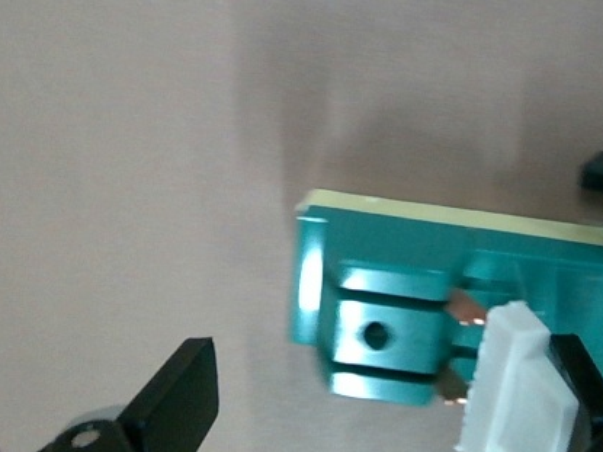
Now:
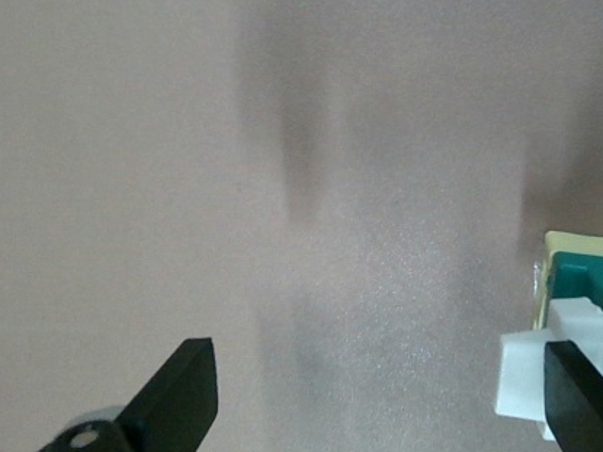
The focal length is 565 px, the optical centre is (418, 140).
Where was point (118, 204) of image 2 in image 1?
out of view
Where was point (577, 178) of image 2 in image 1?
[341, 137]
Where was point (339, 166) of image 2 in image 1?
[115, 123]
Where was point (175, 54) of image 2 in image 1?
out of view
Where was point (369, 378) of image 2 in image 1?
[155, 337]
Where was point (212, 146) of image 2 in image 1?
out of view
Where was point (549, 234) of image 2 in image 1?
[315, 192]
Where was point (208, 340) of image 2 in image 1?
on the gripper
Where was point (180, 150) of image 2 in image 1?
out of view
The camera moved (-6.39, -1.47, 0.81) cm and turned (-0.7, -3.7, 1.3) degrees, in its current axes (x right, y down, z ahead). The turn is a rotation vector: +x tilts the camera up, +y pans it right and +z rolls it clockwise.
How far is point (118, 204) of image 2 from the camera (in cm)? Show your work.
In image 1: out of view, so can't triangulate
Estimated depth ≈ 20.1 cm
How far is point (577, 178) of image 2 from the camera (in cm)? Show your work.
In image 1: (341, 137)
Lens distortion: small
Without the rotation = (341, 137) rotated by (0.7, 3.7, -1.3) degrees = (378, 131)
Shift in x = 378 − 577 = -199 px
Pixels from centre = 378 − 418 = -40 px
Depth = (focal length × move right − pixels from centre × move ahead) ÷ shift = (565 × (-6.39) − (-40) × 0.81) ÷ (-199) = (-3610.35 − (-32.4)) ÷ (-199) = -3577.95 ÷ (-199) = 18.0 cm
